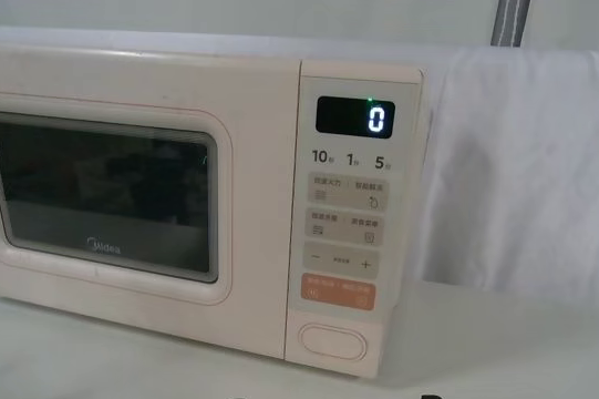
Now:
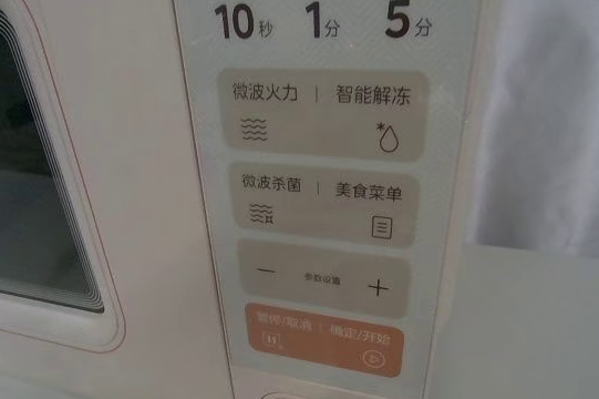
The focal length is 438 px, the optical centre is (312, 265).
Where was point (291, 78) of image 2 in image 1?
[339, 177]
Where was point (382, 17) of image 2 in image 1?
[374, 161]
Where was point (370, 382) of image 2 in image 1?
[359, 314]
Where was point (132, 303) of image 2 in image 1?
[239, 274]
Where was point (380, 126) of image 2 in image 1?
[371, 198]
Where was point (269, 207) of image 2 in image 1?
[322, 227]
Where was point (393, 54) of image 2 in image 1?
[377, 173]
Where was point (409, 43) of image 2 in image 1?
[382, 171]
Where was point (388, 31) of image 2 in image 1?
[376, 166]
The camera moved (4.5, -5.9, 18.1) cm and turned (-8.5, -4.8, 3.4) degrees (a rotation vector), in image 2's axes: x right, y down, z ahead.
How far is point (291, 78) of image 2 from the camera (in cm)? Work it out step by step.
Match in image 1: (339, 177)
Lens distortion: small
Corrected for the turn = (339, 177) rotated by (8.5, 4.8, -3.4) degrees = (371, 103)
Disparity in x = 371 - 291 = 80 px
Pixels from centre = 371 - 312 = 59 px
Depth = (focal length * move right - pixels from centre * move ahead) / disparity = (438 * 4.5 - 59 * 18.1) / 80 = (1971 - 1067.9) / 80 = 903.1 / 80 = 11.3 cm
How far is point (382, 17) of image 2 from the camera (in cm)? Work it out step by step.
Match in image 1: (374, 161)
Lens distortion: small
Corrected for the turn = (374, 161) rotated by (8.5, 4.8, -3.4) degrees = (407, 82)
Disparity in y = 82 - 17 = 65 px
Pixels from centre = 82 - 265 = -183 px
Depth = (focal length * move down - pixels from centre * move ahead) / disparity = (438 * (-5.9) - (-183) * 18.1) / 65 = (-2584.2 - (-3312.3)) / 65 = 728.1 / 65 = 11.2 cm
